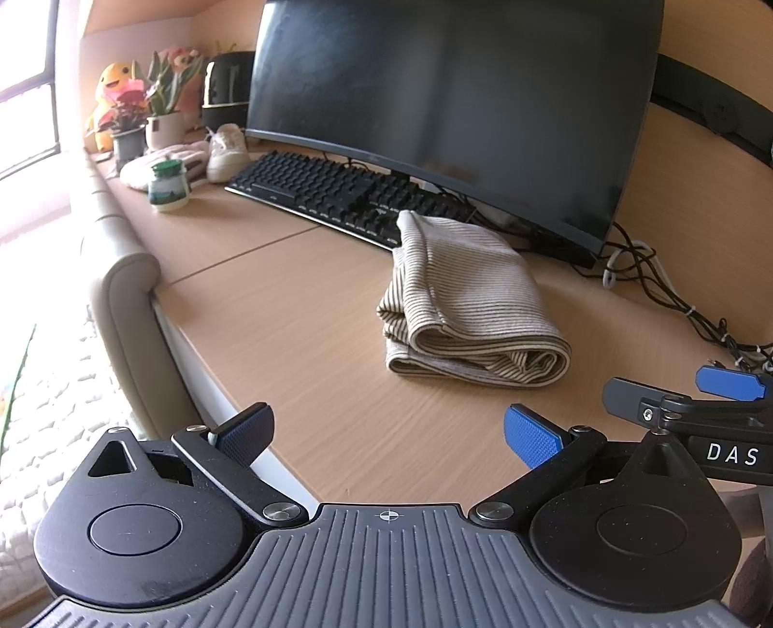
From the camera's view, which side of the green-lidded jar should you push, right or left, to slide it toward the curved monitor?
Left

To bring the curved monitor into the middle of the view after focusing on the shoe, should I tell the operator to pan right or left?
Right

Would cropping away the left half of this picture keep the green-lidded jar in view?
No

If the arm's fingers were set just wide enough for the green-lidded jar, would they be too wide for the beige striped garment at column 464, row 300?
No

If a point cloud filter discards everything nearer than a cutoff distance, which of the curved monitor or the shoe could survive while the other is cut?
The shoe

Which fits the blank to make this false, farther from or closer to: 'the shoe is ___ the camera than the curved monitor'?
Closer to

